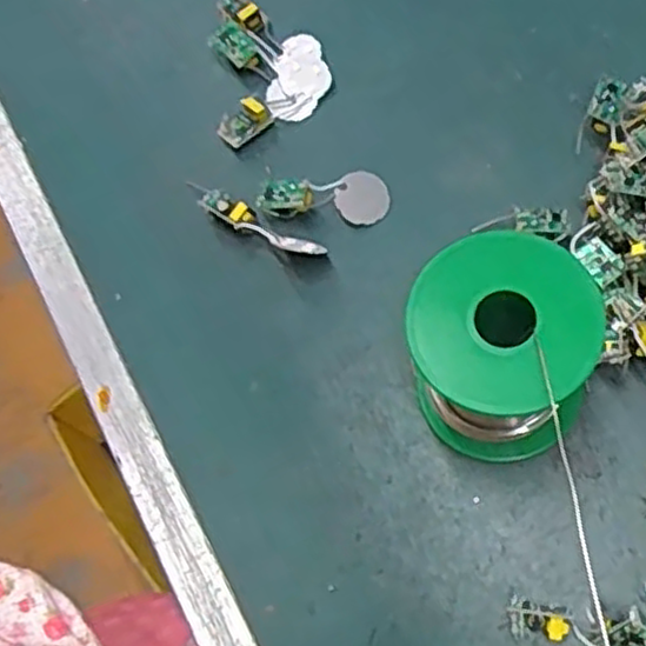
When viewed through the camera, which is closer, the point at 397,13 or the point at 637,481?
the point at 637,481

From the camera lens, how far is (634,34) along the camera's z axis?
40.4 cm

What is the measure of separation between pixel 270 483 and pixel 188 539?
38 mm

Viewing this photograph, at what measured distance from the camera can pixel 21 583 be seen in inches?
11.79

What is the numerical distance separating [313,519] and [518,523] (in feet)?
0.273

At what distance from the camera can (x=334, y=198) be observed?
387mm

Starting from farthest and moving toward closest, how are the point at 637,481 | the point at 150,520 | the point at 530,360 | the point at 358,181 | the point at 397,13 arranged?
the point at 397,13 → the point at 358,181 → the point at 150,520 → the point at 637,481 → the point at 530,360

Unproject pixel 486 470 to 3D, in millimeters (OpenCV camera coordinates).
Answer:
(69, 61, 336)

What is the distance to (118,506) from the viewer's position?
40.70 inches

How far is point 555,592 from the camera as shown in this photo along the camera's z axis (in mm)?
311

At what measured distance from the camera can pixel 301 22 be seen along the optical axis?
43.3cm

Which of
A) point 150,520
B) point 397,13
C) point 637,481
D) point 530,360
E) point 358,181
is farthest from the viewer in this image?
point 397,13

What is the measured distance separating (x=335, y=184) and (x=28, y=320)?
895 millimetres

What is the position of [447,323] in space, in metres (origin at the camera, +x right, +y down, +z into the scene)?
(0.045, 0.000, 0.288)

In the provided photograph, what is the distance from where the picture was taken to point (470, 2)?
1.409ft

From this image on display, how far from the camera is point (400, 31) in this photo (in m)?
0.433

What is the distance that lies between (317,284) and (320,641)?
0.498 feet

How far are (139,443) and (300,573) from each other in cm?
8.8

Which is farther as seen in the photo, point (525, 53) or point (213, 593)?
point (525, 53)

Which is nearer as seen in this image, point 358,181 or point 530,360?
point 530,360

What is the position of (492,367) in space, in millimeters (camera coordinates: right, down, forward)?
(59, 16, 279)

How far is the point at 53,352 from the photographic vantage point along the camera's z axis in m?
1.183

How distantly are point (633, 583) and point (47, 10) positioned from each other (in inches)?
16.38
